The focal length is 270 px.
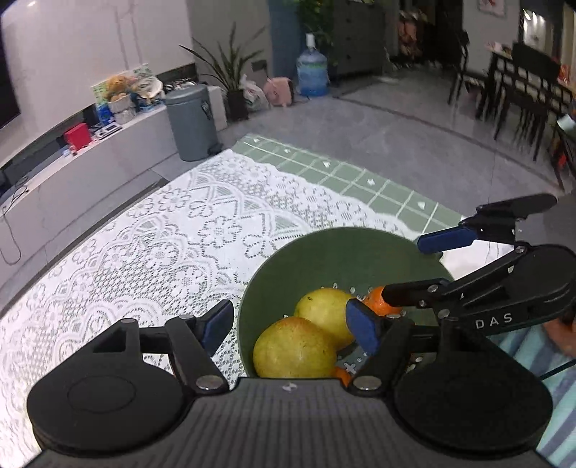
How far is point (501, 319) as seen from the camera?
0.097 metres

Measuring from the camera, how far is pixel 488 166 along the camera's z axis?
126.2cm

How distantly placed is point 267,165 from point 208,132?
3.409 ft

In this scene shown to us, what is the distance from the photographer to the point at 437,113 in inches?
73.59

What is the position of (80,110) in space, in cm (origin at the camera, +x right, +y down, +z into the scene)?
(-121.4, -75.5, 107.0)

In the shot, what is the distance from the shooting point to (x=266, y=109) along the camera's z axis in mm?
1906

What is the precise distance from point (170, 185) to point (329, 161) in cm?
31.9

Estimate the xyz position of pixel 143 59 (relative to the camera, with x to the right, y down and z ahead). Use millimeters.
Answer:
(-906, -1126, 1202)

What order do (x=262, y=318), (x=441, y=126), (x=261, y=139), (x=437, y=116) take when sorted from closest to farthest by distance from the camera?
(x=262, y=318)
(x=261, y=139)
(x=441, y=126)
(x=437, y=116)

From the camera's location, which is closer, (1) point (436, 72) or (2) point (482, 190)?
(2) point (482, 190)

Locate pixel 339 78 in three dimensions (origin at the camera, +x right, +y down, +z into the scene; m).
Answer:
(0.503, -1.613, 2.302)

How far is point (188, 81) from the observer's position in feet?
4.852

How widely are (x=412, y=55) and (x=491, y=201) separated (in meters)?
4.043

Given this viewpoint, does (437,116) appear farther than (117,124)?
Yes

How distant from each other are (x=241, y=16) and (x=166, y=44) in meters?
0.666

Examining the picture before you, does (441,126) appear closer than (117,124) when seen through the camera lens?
No

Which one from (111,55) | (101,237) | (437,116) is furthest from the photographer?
(437,116)

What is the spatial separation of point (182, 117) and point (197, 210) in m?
1.073

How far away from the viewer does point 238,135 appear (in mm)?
1599

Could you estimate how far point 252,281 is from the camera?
22.6 centimetres

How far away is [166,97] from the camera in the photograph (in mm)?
1175

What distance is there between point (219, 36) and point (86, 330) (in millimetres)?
2014

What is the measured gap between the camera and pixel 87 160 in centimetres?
105.9
